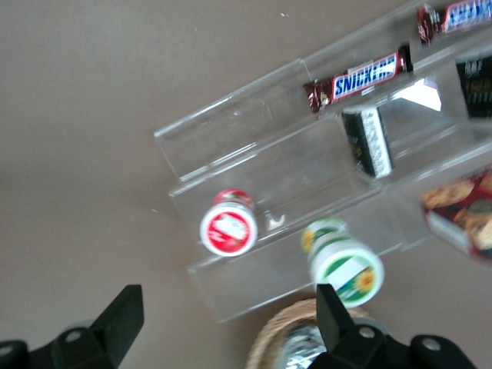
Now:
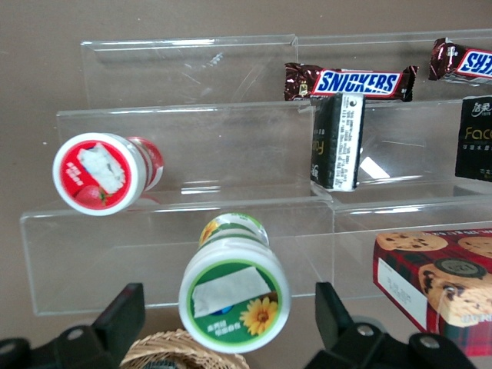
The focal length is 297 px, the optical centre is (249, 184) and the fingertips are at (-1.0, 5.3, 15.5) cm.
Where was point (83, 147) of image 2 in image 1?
[215, 219]
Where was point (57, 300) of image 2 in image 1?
[227, 310]
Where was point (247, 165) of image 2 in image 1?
[308, 177]
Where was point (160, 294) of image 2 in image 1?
[289, 286]
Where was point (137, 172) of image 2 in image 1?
[252, 220]
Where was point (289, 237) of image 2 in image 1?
[361, 220]
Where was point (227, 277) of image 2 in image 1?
[340, 268]
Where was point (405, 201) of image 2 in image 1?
[434, 163]
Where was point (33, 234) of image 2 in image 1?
[202, 277]
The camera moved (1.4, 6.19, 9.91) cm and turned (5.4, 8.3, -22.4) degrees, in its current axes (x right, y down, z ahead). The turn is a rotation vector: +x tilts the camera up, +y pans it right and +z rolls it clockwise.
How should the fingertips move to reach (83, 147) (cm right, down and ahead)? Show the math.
Match in image 1: (215, 219)
Lens distortion: small
Without the rotation = (215, 219) rotated by (-5.4, -8.3, 22.4) degrees = (154, 224)
Disparity in y = 224 - 147 = 77 px
Pixels from centre = 224 - 184 = 40 px
Depth = (focal length * move down - pixels from centre * move ahead) / disparity = (297 * 6.19 - 40 * 9.91) / 77 = (1838.43 - 396.4) / 77 = 1442.03 / 77 = 18.7 cm
Right of the camera ~ -10.6 cm
Down from the camera ~ -2.4 cm
Offset = (right, down, depth) - fingertips = (-10.6, -2.4, 18.7) - (-1.0, 5.3, 15.5) = (-9.6, -7.7, 3.2) cm
Is that point where the fingertips would close? no
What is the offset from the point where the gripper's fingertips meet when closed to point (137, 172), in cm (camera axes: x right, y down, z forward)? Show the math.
Match in image 1: (252, 220)
Lens distortion: small
Without the rotation = (252, 220) rotated by (-5.4, -8.3, 22.4) degrees = (190, 239)
Disparity in y = 239 - 172 = 67 px
Pixels from centre = 239 - 184 = 55 px
Depth = (focal length * move down - pixels from centre * move ahead) / disparity = (297 * 6.19 - 55 * 9.91) / 67 = (1838.43 - 545.05) / 67 = 1293.38 / 67 = 19.3 cm
Right of the camera = (x - centre x) * depth / focal length = (137 - 249) * 19.3 / 297 = -7.3 cm
Down from the camera = (y - centre y) * depth / focal length = (172 - 184) * 19.3 / 297 = -0.8 cm
Offset = (right, down, depth) - fingertips = (-7.3, -0.8, 19.3) - (-1.0, 5.3, 15.5) = (-6.3, -6.1, 3.8) cm
Is that point where the fingertips would close? no
